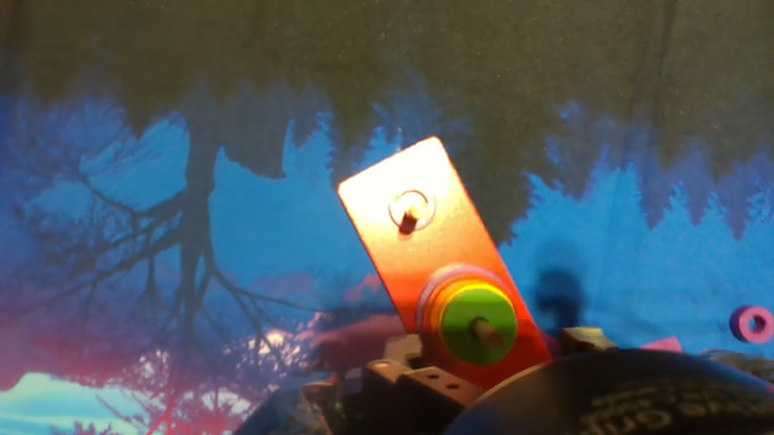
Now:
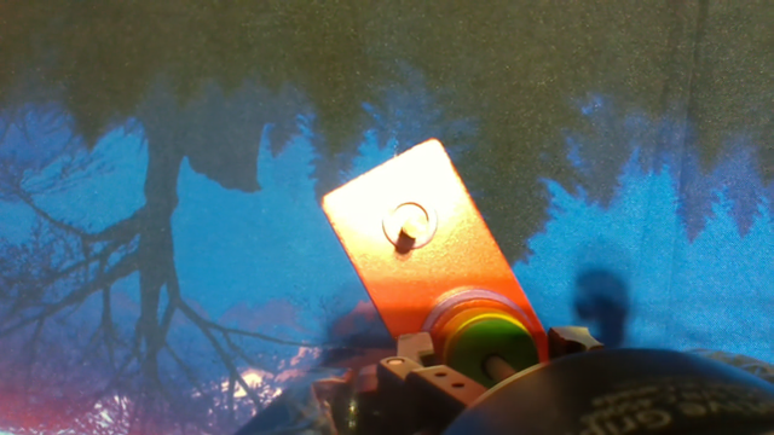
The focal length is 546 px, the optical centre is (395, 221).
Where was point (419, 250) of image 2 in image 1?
[419, 232]
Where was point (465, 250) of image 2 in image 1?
[458, 232]
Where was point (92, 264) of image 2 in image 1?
[139, 237]
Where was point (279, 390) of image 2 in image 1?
[298, 348]
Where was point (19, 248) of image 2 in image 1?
[77, 222]
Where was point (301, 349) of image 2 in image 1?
[317, 314]
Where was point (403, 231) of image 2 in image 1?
[406, 215]
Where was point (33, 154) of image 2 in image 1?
[89, 141]
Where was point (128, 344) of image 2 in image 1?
[170, 306]
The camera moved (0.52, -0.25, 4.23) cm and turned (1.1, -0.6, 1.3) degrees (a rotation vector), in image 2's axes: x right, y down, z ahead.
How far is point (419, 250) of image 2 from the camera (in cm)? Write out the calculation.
Same point in image 1: (419, 232)
Lens distortion: small
Corrected for the turn = (419, 232) rotated by (-1.1, 0.6, -1.3) degrees = (425, 242)
Parallax in y = 242 - 250 = -8 px, too small to triangulate
Depth by eye ≈ 23.4 cm
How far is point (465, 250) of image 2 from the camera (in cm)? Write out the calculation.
Same point in image 1: (458, 232)
Lens distortion: small
Corrected for the turn = (458, 232) rotated by (-1.1, 0.6, -1.3) degrees = (464, 241)
Parallax in y = 241 - 250 = -9 px, too small to triangulate
Depth by eye ≈ 23.4 cm
